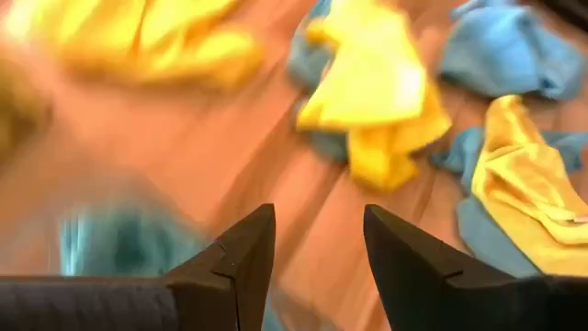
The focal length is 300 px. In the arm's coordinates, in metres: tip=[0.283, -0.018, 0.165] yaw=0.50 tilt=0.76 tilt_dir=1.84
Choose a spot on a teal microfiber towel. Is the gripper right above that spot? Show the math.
Teal microfiber towel: at (123, 240)
Spot straight below the gripper: (265, 261)
Error right in the picture ≈ -0.121 m
Error up in the picture ≈ 0.014 m
Picture right, in the arm's axes = (cos(yaw), sin(yaw)) = (cos(0.50), sin(0.50)) = (0.878, 0.479)
Picture up, in the arm's axes = (-sin(yaw), cos(yaw)) = (-0.479, 0.878)
Move = error right × picture right + error up × picture up = -0.121 × (0.878, 0.479) + 0.014 × (-0.479, 0.878) = (-0.113, -0.046) m
New position = tip + move = (0.283, -0.018) + (-0.113, -0.046) = (0.170, -0.064) m
Length of the move = √((-0.113)² + (-0.046)²) = 0.122 m
Lined up (within 0.02 m)? 0.122 ≥ 0.02, so no
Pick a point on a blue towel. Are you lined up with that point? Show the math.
Blue towel: at (491, 245)
Spot straight below the gripper: (265, 261)
Error right in the picture ≈ 0.232 m
Error up in the picture ≈ 0.019 m
Picture right, in the arm's axes = (cos(yaw), sin(yaw)) = (cos(0.50), sin(0.50)) = (0.878, 0.479)
Picture up, in the arm's axes = (-sin(yaw), cos(yaw)) = (-0.479, 0.878)
Move = error right × picture right + error up × picture up = 0.232 × (0.878, 0.479) + 0.019 × (-0.479, 0.878) = (0.195, 0.128) m
New position = tip + move = (0.283, -0.018) + (0.195, 0.128) = (0.478, 0.110) m
Length of the move = √(0.195² + 0.128²) = 0.233 m
Lined up (within 0.02 m)? 0.233 ≥ 0.02, so no
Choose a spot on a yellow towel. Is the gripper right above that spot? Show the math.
Yellow towel: at (143, 40)
Spot straight below the gripper: (265, 261)
Error right in the picture ≈ -0.132 m
Error up in the picture ≈ 0.202 m
Picture right, in the arm's axes = (cos(yaw), sin(yaw)) = (cos(0.50), sin(0.50)) = (0.878, 0.479)
Picture up, in the arm's axes = (-sin(yaw), cos(yaw)) = (-0.479, 0.878)
Move = error right × picture right + error up × picture up = -0.132 × (0.878, 0.479) + 0.202 × (-0.479, 0.878) = (-0.213, 0.114) m
New position = tip + move = (0.283, -0.018) + (-0.213, 0.114) = (0.070, 0.096) m
Length of the move = √((-0.213)² + 0.114²) = 0.242 m
Lined up (within 0.02 m)? 0.242 ≥ 0.02, so no
